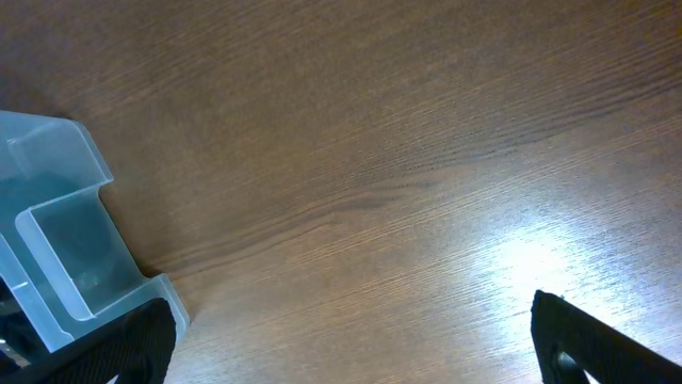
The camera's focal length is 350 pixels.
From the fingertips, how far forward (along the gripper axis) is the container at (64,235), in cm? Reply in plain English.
About 16.4 centimetres.
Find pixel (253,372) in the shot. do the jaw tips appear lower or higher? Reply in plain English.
In the shot, the jaw tips appear higher than pixel (253,372).
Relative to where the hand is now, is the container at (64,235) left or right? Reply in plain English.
I'd say left.
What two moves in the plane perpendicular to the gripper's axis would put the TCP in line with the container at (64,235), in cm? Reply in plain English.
It's 22.3 centimetres left and 7.7 centimetres down.
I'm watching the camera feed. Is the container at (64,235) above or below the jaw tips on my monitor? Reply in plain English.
In the 2D image, the container at (64,235) is above the jaw tips.
